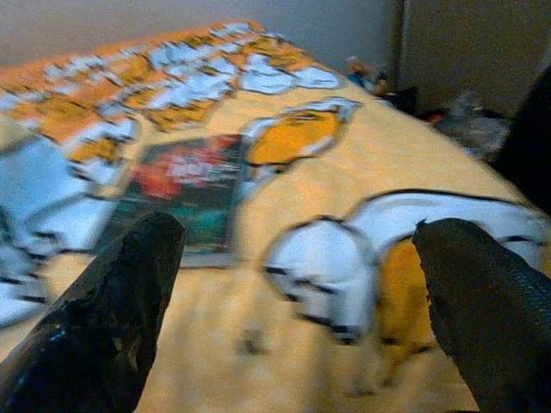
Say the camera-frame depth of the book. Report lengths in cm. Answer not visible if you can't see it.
35.7 cm.
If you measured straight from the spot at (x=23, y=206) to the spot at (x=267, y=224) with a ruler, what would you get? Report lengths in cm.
23.3 cm.
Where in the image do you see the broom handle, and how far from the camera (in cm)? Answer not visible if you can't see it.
not visible
